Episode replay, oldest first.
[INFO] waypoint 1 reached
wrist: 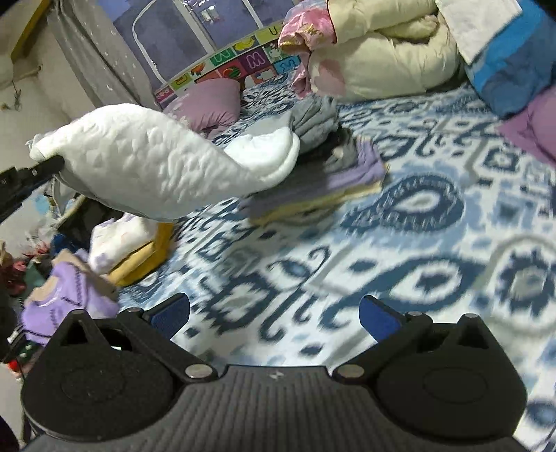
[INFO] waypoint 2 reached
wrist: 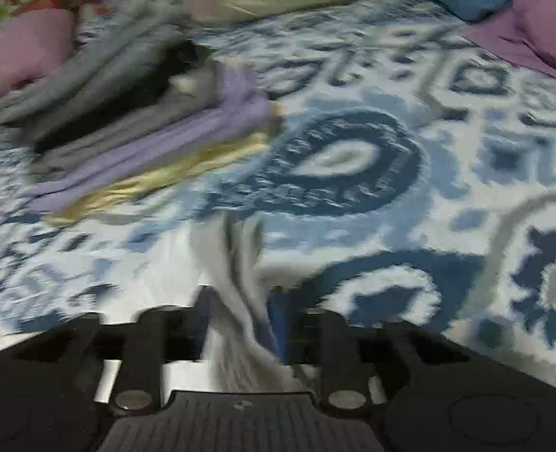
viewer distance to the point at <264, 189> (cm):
31.7
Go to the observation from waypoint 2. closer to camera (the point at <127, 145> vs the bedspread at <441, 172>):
bedspread at <441, 172>
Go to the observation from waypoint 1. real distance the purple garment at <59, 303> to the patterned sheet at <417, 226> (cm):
79.3
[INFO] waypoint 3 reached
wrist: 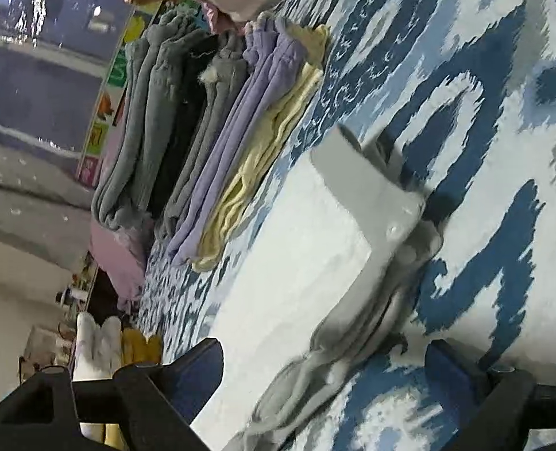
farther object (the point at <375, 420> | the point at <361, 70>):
point at <361, 70>
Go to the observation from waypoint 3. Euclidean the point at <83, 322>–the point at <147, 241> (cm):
75.6
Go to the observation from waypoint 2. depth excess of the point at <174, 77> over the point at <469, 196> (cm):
5.7
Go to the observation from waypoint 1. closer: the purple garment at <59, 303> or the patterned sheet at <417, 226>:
patterned sheet
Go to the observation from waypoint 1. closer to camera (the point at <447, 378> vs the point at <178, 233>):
point at <447, 378>
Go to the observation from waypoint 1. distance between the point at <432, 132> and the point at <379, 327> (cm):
53.7
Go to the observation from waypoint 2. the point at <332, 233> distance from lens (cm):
26.5
